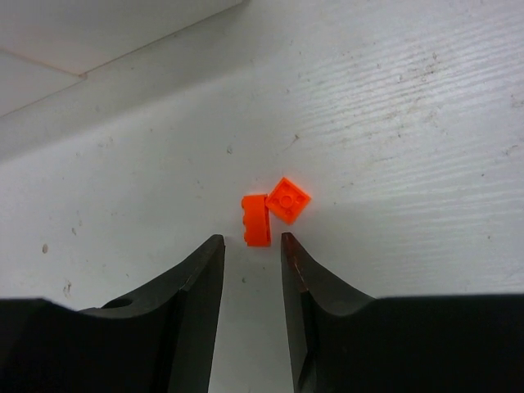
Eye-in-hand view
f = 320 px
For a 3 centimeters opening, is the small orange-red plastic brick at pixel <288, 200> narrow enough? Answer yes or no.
yes

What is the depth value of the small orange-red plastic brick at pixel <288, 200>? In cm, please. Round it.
about 15 centimeters

